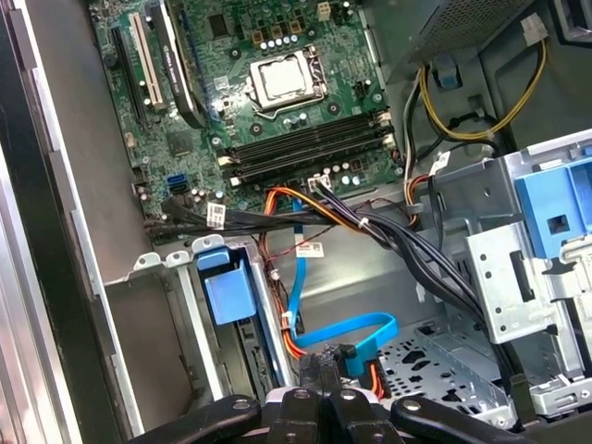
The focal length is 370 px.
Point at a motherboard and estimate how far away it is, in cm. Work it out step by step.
Location: (243, 97)
Edges: (118, 116), (375, 68)
Apparent size = √((375 - 118)² + (116 - 68)²) = 261 px
Physical size ≈ 24.6 cm
Depth = focal length × physical size / apparent size = 370 × 24.6 / 261 = 34.9 cm
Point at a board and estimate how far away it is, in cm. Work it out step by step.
Location: (165, 148)
Edges: (118, 117), (375, 67)
Apparent size = √((375 - 118)² + (117 - 67)²) = 262 px
Physical size ≈ 24.6 cm
Depth = focal length × physical size / apparent size = 370 × 24.6 / 262 = 34.7 cm
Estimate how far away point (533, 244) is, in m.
0.197
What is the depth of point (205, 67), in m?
0.342
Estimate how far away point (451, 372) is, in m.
0.263
